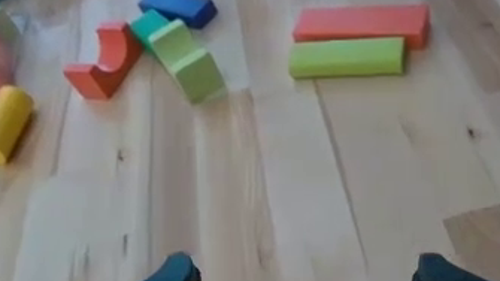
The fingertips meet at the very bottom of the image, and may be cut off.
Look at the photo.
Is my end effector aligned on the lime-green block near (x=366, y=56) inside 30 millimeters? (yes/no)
no
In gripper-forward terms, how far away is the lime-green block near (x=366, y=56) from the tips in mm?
227 millimeters along the approach axis.
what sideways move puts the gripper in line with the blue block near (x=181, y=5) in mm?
For the blue block near (x=181, y=5): 78 millimeters to the left.
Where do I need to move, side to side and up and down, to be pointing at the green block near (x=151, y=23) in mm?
Shift it 103 millimeters to the left and 52 millimeters up.
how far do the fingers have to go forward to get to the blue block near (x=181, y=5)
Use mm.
Looks like 340 millimeters.
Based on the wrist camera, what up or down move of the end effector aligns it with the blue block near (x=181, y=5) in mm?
That's 67 millimeters up, gripper frame.
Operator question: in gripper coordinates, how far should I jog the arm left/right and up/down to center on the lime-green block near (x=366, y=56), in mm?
To line the gripper up with the lime-green block near (x=366, y=56) in its own frame, it should move 58 millimeters to the right and 33 millimeters up.
